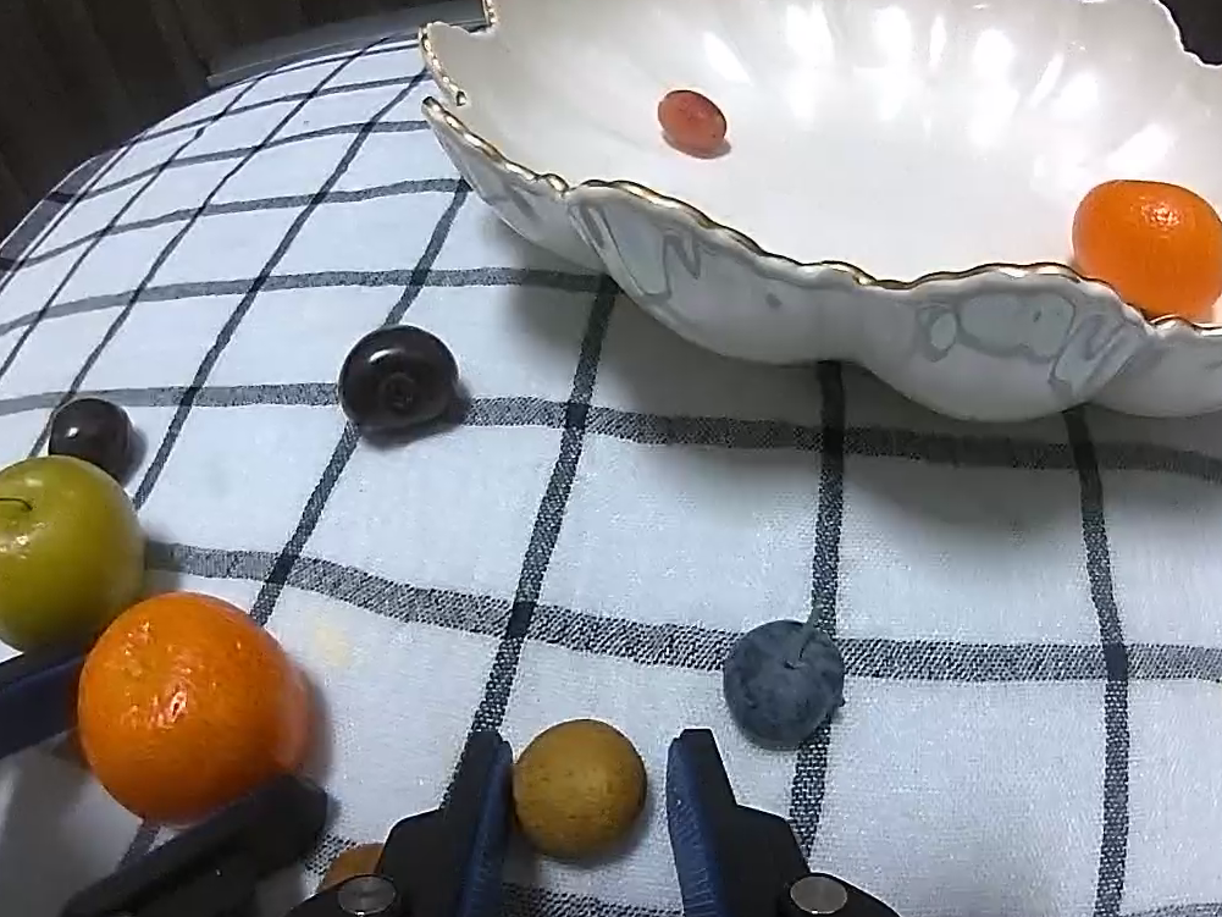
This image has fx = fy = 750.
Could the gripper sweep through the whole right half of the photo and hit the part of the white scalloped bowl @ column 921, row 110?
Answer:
yes
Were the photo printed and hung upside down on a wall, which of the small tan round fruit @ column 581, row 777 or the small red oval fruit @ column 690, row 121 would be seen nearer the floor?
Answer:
the small red oval fruit
